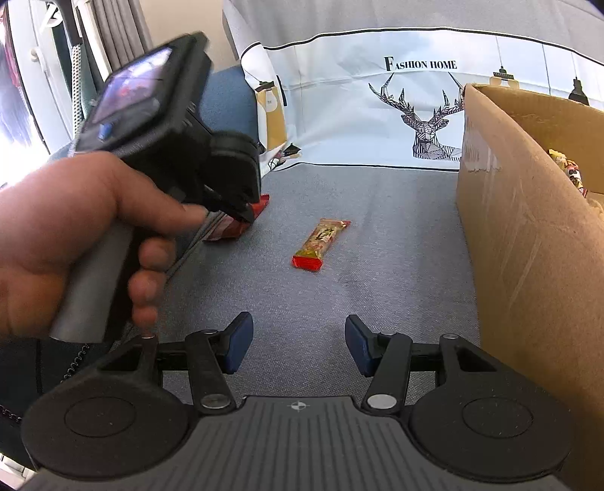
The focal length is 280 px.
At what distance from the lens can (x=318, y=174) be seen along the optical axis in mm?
370

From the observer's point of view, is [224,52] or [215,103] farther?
[224,52]

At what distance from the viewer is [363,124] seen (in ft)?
1.405

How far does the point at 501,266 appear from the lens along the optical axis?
0.455 ft

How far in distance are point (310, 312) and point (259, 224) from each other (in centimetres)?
13.6

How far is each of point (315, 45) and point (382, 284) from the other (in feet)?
1.461

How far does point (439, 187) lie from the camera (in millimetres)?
297

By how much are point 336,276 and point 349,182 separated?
152mm

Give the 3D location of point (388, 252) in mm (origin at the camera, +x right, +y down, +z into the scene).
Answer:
(77, -1, 238)

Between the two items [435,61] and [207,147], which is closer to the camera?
[207,147]

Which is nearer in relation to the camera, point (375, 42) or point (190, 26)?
point (375, 42)

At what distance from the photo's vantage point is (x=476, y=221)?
0.199m

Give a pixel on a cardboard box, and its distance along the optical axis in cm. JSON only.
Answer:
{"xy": [529, 246], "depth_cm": 10.1}

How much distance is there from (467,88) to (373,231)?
166 mm

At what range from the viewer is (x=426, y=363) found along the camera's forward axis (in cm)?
8.3

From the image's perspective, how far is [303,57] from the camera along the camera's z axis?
16.75 inches

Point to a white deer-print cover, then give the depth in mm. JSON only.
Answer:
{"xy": [377, 105], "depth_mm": 415}

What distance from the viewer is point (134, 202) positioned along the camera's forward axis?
121 millimetres

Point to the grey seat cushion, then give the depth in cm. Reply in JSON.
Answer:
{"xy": [377, 246], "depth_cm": 24.6}

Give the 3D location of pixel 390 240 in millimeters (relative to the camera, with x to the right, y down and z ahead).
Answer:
(83, -12, 248)
